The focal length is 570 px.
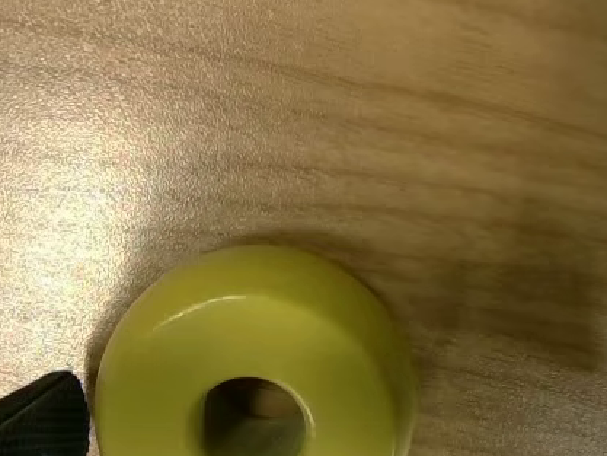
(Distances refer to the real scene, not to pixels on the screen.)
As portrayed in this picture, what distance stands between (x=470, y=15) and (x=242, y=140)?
41 mm

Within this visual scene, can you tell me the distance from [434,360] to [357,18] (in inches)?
2.32

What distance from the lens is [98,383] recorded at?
8.5 centimetres

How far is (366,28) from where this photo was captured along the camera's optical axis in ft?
0.284

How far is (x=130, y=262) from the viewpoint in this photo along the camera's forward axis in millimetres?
98

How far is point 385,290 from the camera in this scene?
0.315 feet

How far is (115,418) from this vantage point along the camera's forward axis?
0.272 ft

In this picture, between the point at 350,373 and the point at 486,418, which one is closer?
the point at 350,373

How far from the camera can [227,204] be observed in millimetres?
94

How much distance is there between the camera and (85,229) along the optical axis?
0.097m

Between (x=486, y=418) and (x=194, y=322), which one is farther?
(x=486, y=418)

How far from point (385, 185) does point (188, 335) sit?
1.50 inches

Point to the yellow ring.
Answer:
(254,382)

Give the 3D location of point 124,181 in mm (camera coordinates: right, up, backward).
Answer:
(-29, 8, -95)

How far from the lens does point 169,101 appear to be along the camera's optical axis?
91mm

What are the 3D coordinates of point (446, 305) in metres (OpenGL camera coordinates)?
(0.024, -0.013, -0.096)

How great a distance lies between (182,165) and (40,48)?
2.8 centimetres
